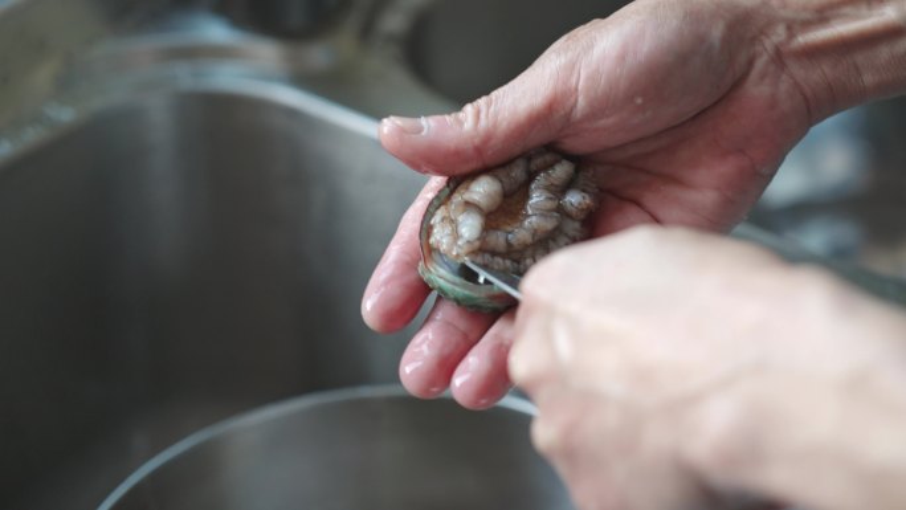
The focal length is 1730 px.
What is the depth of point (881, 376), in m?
0.42
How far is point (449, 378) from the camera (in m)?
0.59
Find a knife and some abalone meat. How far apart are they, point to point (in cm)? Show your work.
Knife: at (498, 278), depth ≈ 57.1 cm
Abalone meat: at (502, 224), depth ≈ 59.8 cm
Offset in the image plane ≈ 1.8 cm
Depth offset = 59.8 - 57.1 = 2.7 cm
Total distance = √(offset in the image plane² + depth offset²) = √(1.8² + 2.7²) = 3.2 cm
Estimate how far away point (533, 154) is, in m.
0.61
